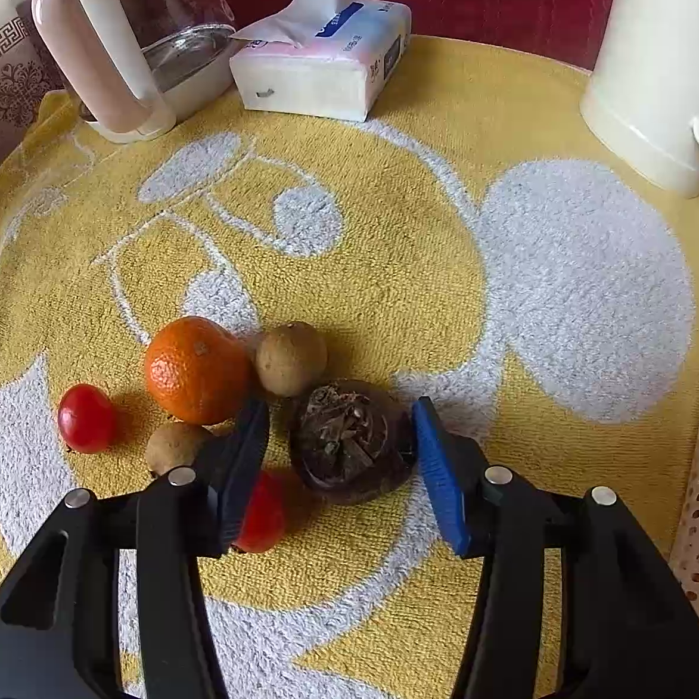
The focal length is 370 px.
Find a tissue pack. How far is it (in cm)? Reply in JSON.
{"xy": [323, 67], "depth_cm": 17.6}
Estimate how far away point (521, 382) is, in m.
0.13
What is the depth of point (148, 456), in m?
0.11
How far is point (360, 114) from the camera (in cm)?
19.9
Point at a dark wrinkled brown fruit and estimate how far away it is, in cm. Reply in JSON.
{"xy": [347, 441], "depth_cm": 10.4}
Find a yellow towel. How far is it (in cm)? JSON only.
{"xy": [401, 233], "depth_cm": 15.8}
